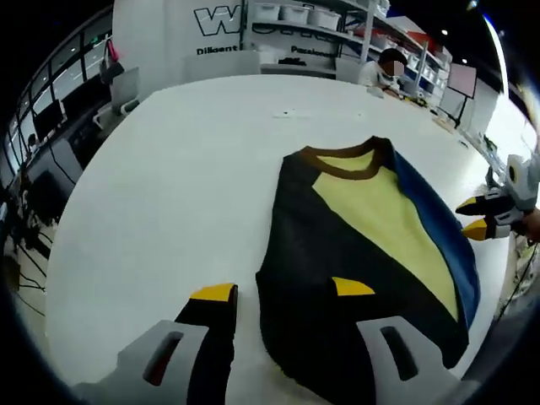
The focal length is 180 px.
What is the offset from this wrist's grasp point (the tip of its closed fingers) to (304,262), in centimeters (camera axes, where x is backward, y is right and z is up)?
(-1.1, 2.7, 0.2)

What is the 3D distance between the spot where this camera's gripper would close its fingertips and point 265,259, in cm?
1.7

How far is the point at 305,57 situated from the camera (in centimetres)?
200.1

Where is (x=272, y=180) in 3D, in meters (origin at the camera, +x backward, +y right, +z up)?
(-0.214, -0.002, 0.026)

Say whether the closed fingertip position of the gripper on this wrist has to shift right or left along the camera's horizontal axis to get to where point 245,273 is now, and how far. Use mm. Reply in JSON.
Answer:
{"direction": "left", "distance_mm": 21}

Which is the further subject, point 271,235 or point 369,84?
point 369,84

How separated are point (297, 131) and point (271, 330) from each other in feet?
0.98

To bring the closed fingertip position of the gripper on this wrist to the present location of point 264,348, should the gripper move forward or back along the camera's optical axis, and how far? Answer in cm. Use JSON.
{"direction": "back", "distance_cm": 2.5}

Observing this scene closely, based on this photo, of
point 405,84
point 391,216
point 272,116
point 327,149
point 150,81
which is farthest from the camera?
point 405,84

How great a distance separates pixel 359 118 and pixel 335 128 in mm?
140

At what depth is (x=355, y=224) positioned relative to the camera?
175 mm

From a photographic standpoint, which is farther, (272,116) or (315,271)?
(272,116)

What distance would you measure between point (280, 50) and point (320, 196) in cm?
233.1

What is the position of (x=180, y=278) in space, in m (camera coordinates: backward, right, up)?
(-0.130, -0.080, -0.066)

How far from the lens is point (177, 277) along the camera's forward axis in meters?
0.13

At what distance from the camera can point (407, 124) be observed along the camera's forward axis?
0.46 m

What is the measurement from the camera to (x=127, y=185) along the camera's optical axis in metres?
0.20

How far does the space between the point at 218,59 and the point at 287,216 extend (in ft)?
3.44

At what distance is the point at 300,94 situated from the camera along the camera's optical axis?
483mm

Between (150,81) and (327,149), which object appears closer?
(327,149)

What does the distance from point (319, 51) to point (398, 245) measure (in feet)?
9.82

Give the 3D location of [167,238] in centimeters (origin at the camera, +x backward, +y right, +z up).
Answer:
(-15.3, -10.6, -3.6)

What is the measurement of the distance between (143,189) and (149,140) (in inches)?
6.04

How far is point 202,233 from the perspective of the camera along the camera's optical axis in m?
0.16

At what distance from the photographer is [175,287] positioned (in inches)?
4.89

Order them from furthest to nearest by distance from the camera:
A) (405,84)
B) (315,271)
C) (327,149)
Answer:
1. (405,84)
2. (327,149)
3. (315,271)

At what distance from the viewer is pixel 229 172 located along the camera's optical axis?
0.22 m
